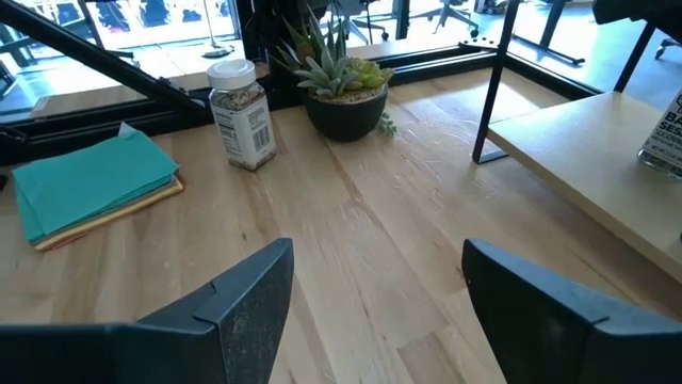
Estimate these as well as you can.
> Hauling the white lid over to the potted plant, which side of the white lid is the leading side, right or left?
right
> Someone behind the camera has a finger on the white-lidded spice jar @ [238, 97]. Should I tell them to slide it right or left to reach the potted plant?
right
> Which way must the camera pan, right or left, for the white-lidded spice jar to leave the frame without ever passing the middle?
right
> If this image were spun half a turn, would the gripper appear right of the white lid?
no
